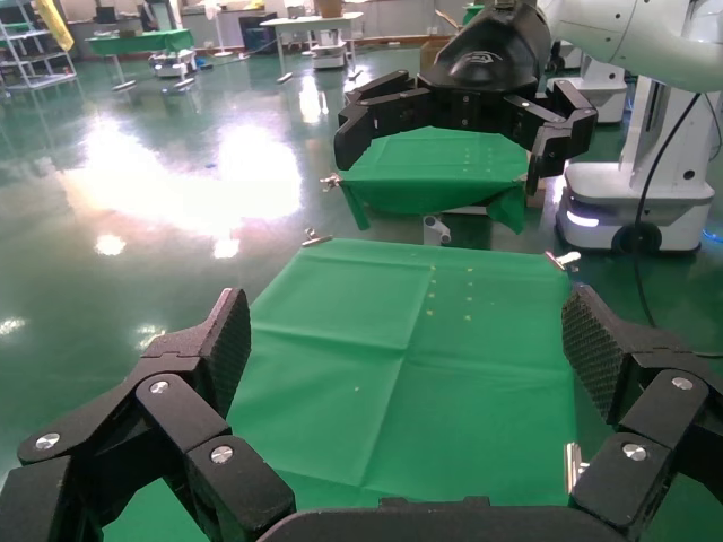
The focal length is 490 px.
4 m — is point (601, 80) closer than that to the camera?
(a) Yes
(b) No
(a) Yes
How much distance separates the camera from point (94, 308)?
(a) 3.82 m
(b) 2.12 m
(b) 2.12 m
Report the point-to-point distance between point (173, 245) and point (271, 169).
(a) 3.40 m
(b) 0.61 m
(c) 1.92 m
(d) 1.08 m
(d) 1.08 m
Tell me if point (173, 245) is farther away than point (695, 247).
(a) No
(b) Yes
(b) Yes
